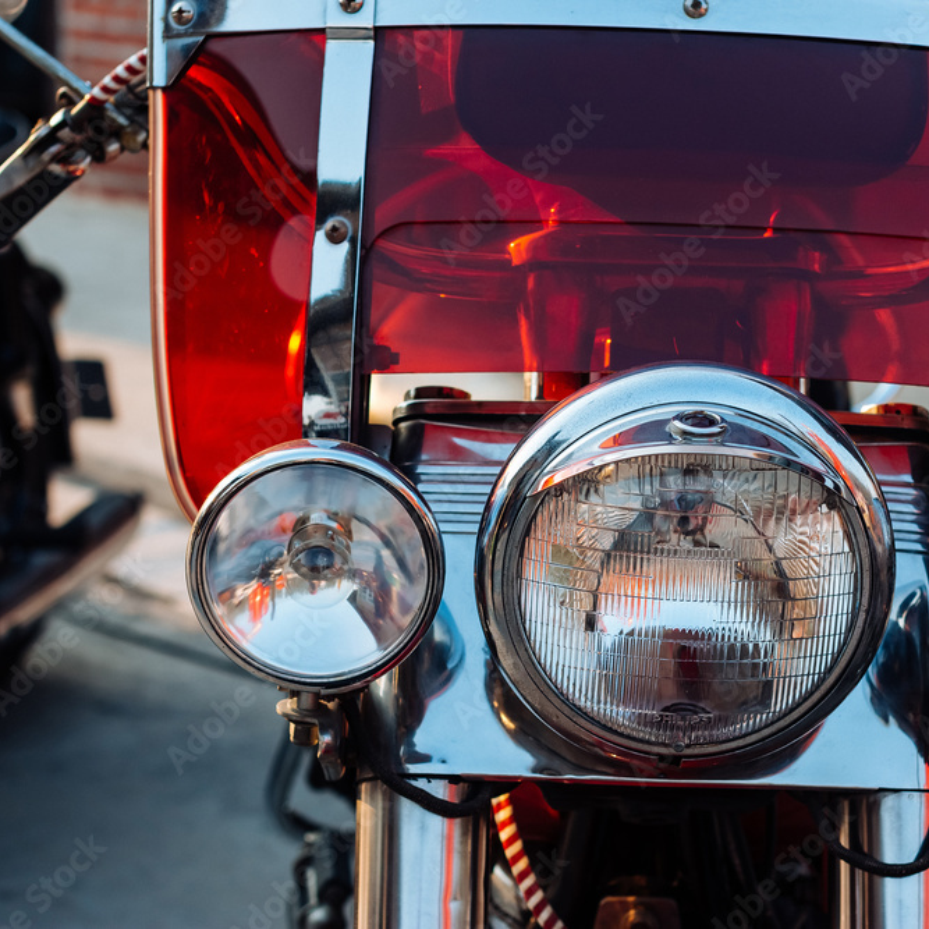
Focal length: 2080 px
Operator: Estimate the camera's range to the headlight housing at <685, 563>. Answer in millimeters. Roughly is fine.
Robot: 985 mm
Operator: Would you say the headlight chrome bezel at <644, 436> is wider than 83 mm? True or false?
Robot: true
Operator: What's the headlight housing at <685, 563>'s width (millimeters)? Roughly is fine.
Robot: 195 mm
